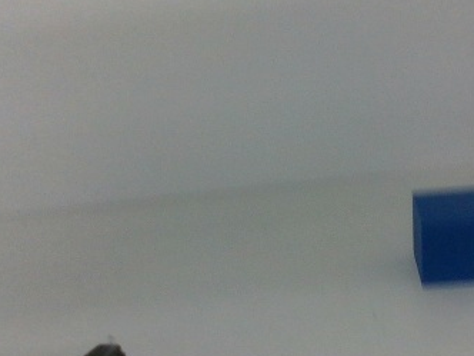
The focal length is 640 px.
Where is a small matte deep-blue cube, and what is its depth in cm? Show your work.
Location: (453, 236)
Endpoints: (450, 187), (458, 282)
Apparent size = √((458 − 450)² + (282 − 187)²) = 95 px
Real size ≈ 7.1 cm
Distance from the camera = focal length × real size / apparent size = 640 × 7.1 / 95 = 47.8 cm
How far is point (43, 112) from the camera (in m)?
0.61
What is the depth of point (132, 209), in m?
0.65
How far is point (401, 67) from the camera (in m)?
0.60
